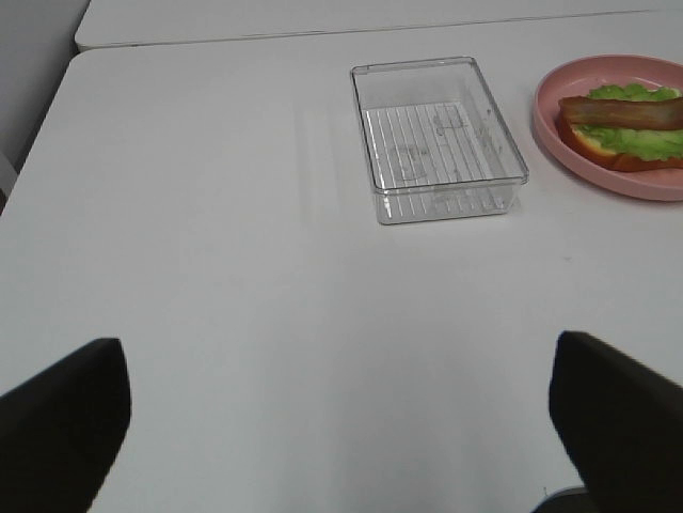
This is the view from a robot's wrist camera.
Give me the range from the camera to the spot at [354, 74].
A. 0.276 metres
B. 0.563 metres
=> B
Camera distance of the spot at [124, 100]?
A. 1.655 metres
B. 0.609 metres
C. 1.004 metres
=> B
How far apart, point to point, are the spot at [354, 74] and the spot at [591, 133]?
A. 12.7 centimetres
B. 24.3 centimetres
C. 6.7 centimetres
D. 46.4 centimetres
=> B
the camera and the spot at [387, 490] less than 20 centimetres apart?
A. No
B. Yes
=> A
